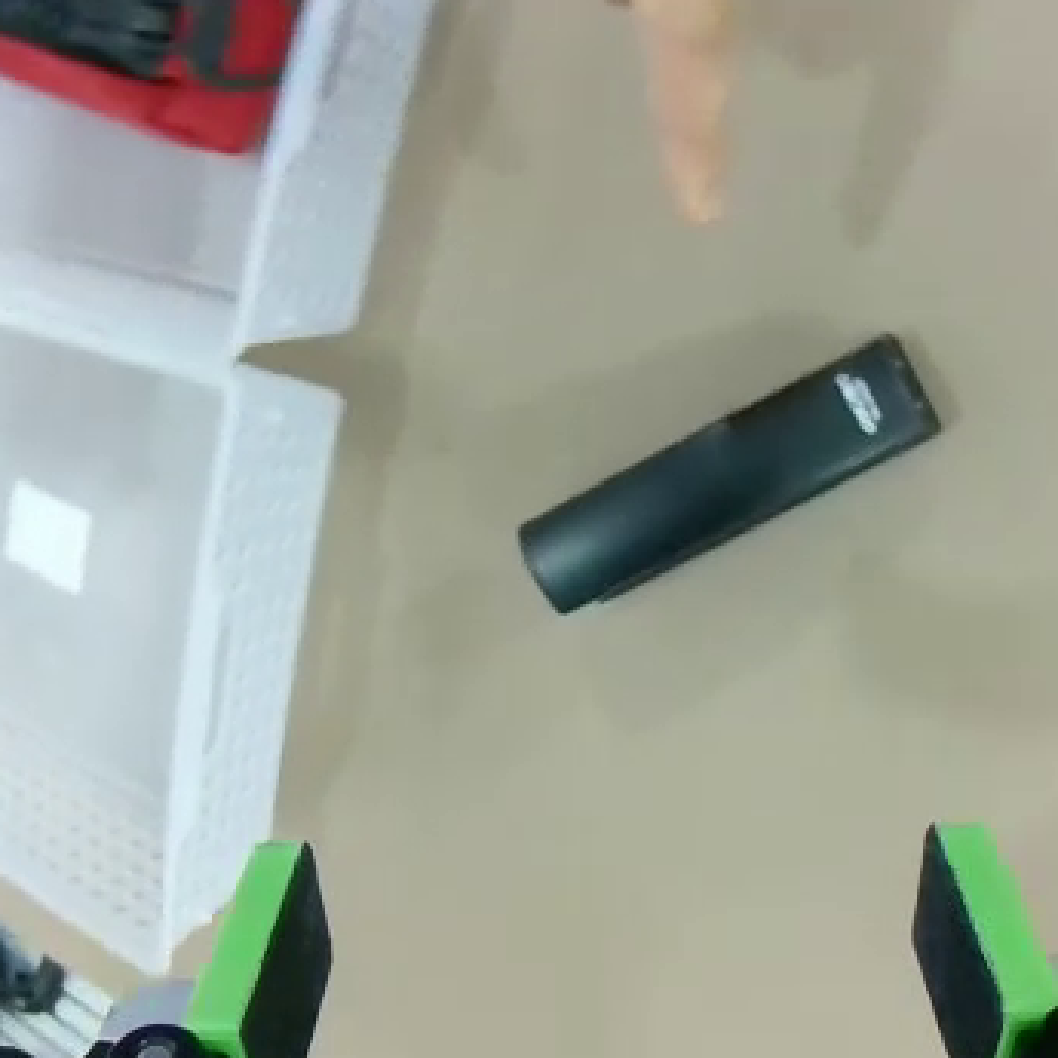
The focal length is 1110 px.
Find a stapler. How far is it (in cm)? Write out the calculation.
Location: (728, 476)
Edges: (531, 577), (920, 380)
Size in the image = √((920 - 531)² + (577 - 380)²) = 436 px
Actual size ≈ 11.6 cm
Depth = focal length × actual size / size in the image = 1110 × 11.6 / 436 = 29.5 cm
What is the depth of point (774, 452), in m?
0.28
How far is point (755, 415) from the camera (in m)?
0.29
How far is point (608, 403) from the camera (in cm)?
34.5
